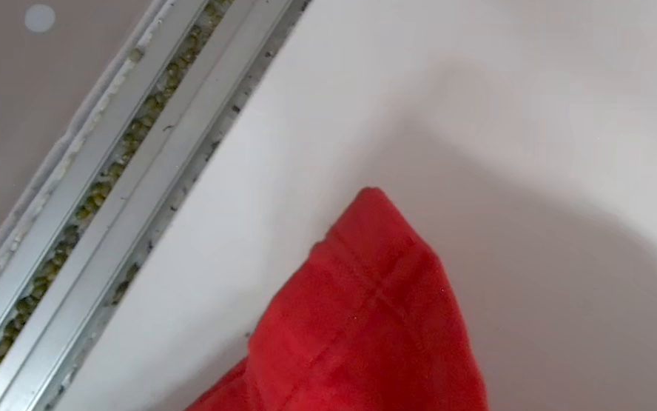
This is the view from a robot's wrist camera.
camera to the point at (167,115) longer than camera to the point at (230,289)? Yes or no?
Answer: Yes
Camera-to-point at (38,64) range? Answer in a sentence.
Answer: The camera depth at the point at (38,64) is 19 cm.
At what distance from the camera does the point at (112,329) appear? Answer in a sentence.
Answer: In this image, the depth of the point at (112,329) is roughly 17 cm.
